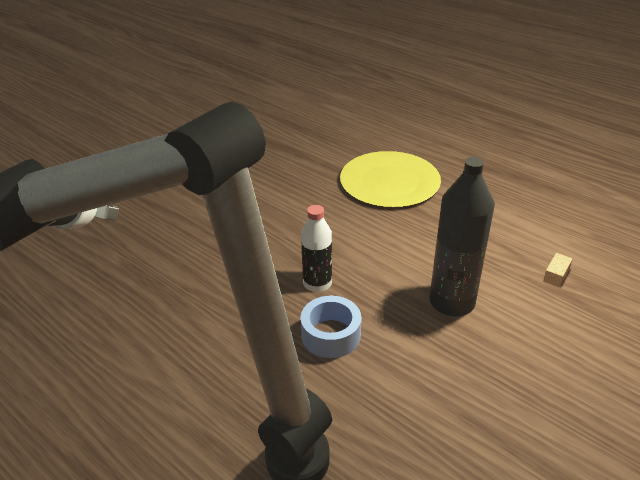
<question>What's the depth of the box at 557,270 in this frame?</question>
<answer>Depth: 1.23 metres.</answer>
<question>What's the depth of the bottle at 316,251 in this frame?</question>
<answer>Depth: 1.17 metres.</answer>
<question>What's the depth of the plate at 390,179 in this frame?</question>
<answer>Depth: 1.54 metres.</answer>
<question>What's the depth of the point at 237,408 in this frame?</question>
<answer>Depth: 1.03 metres.</answer>
